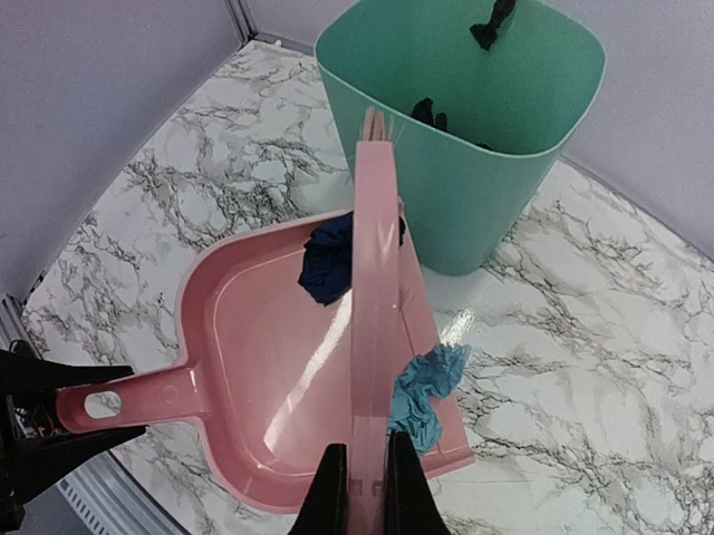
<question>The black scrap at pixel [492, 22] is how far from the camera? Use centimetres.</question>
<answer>roughly 30.8 centimetres</answer>
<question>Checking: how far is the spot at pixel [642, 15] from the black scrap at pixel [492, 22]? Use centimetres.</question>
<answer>roughly 17.6 centimetres</answer>
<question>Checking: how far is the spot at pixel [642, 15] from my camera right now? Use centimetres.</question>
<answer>roughly 26.0 centimetres</answer>
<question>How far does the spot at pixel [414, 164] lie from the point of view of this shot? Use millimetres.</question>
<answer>roughly 258 millimetres</answer>
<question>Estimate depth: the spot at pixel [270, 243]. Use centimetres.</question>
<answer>roughly 19.6 centimetres</answer>
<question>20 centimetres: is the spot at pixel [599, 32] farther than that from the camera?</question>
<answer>yes</answer>
